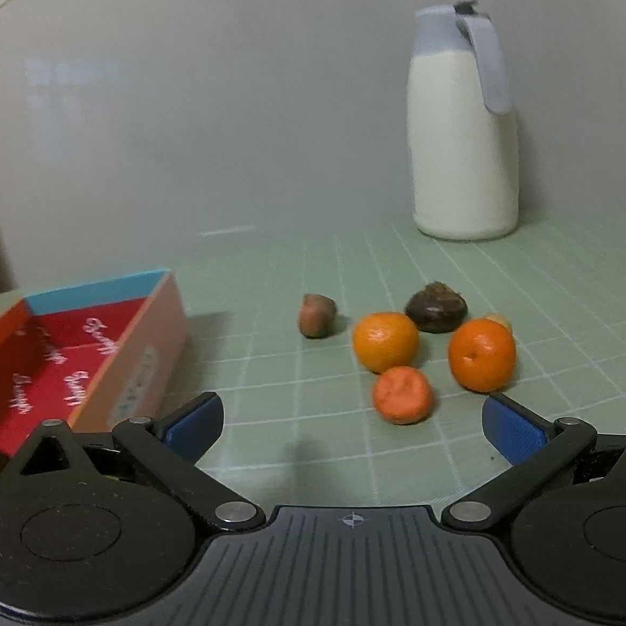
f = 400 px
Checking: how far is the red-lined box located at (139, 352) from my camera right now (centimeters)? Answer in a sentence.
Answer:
Looking through the camera, the red-lined box located at (139, 352) is about 20.8 centimeters away.
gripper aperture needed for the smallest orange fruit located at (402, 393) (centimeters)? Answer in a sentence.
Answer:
The width across the smallest orange fruit located at (402, 393) works out to 3.0 centimeters.
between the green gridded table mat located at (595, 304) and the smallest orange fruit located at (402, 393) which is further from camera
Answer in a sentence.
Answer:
As for the green gridded table mat located at (595, 304) and the smallest orange fruit located at (402, 393), the farther away is the green gridded table mat.
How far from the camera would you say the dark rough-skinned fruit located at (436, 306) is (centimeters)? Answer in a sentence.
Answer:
The estimated depth of the dark rough-skinned fruit located at (436, 306) from the camera is 26.5 centimeters.
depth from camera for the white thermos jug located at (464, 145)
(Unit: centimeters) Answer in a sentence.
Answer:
The estimated depth of the white thermos jug located at (464, 145) from the camera is 37.5 centimeters.
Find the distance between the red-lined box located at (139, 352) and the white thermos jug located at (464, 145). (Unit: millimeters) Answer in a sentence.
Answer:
The red-lined box located at (139, 352) and the white thermos jug located at (464, 145) are 346 millimeters apart.
